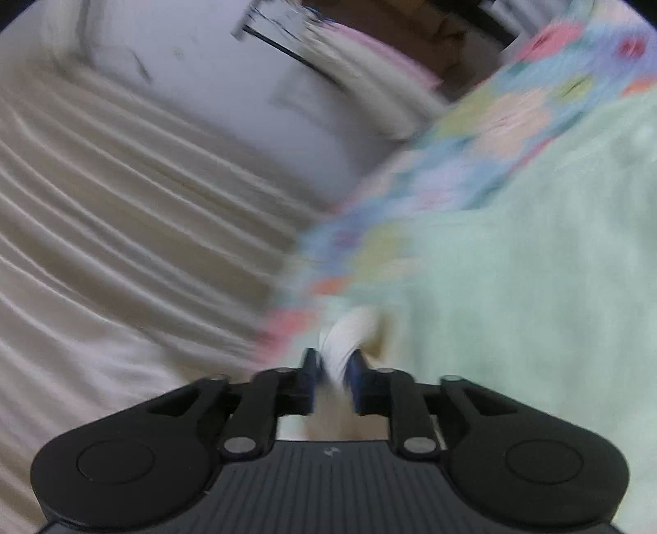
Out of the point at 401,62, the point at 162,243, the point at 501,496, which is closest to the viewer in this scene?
the point at 501,496

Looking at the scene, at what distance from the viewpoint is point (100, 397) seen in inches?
23.38

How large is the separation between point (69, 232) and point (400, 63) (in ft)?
3.66

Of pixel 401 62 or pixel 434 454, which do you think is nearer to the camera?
pixel 434 454

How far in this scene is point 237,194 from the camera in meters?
1.20

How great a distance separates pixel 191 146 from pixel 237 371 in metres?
0.98

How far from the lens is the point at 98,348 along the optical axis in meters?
0.64

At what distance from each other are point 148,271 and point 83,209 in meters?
0.37

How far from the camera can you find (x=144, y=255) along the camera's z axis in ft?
2.98

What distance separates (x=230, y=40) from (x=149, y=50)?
1.478 ft

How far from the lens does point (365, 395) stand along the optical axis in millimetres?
91

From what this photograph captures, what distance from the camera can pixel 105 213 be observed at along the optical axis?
87.9cm

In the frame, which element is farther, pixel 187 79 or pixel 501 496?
pixel 187 79

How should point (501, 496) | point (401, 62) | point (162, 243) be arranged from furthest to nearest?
point (162, 243)
point (401, 62)
point (501, 496)

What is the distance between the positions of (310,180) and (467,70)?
946 millimetres

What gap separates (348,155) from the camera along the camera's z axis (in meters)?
1.26

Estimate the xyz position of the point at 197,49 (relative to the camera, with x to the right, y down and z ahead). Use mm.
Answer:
(-561, -997, 935)

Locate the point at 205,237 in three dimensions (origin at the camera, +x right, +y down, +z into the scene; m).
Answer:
(-0.460, -0.173, 1.067)

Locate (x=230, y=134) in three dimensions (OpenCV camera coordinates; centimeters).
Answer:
(-47.5, -71.1, 129.5)

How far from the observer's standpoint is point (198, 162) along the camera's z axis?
116.5cm

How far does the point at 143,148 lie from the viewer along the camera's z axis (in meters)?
1.05

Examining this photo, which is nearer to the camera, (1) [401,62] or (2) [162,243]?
(1) [401,62]

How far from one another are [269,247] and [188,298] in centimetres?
39.0
